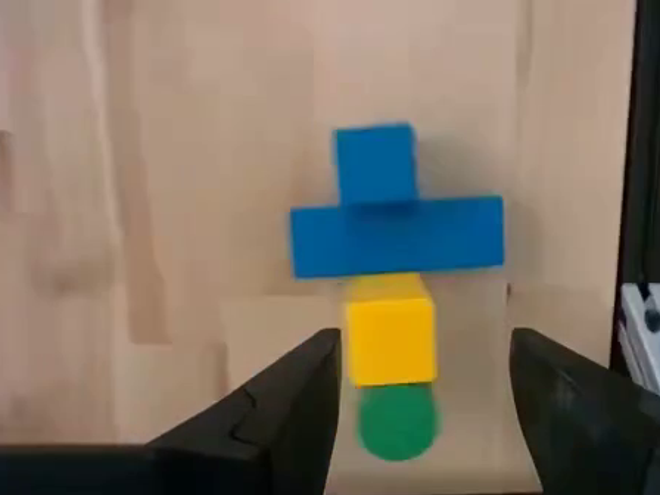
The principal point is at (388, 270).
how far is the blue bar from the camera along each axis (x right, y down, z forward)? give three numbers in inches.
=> (0.1, -0.6, 7.8)
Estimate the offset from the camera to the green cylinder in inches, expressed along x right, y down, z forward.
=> (0.1, 2.0, 6.4)
